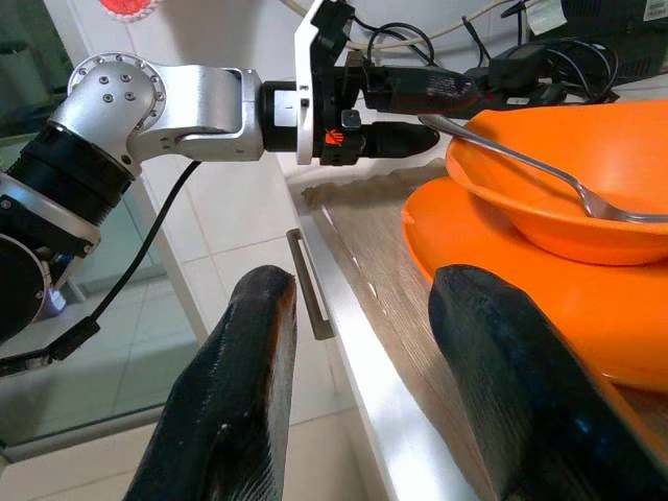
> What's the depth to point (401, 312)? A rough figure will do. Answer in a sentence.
The camera sees point (401, 312) at a depth of 22cm.
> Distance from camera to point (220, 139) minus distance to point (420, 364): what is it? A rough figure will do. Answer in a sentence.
From the viewpoint, point (220, 139) is farther than point (420, 364) by approximately 9cm.
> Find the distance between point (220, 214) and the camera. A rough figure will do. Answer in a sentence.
From where the picture was taken, point (220, 214) is about 85cm away.
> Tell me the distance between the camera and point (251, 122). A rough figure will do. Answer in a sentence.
The camera depth at point (251, 122) is 28cm.
